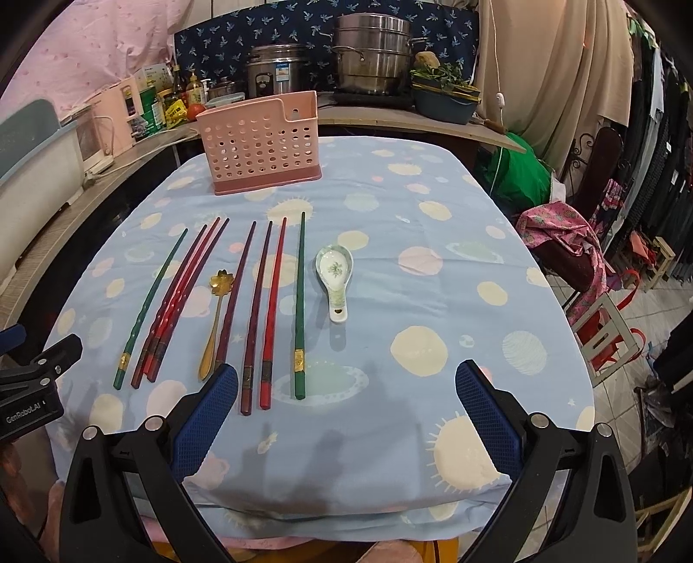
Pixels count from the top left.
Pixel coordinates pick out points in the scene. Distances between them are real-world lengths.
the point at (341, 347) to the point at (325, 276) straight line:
81 mm
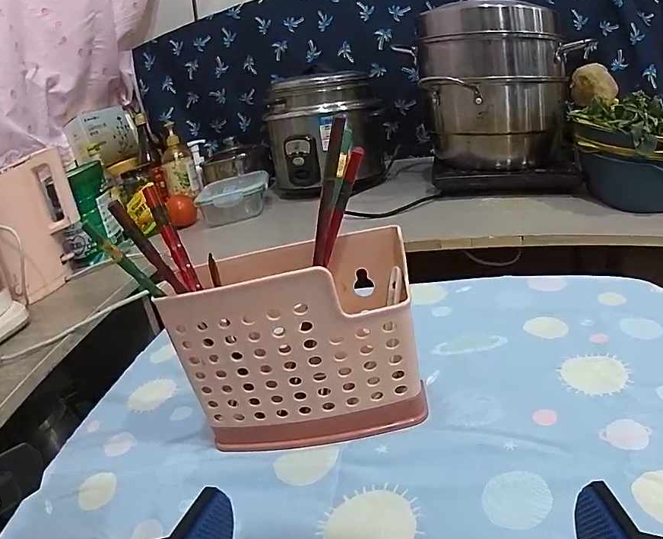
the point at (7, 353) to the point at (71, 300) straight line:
143 mm
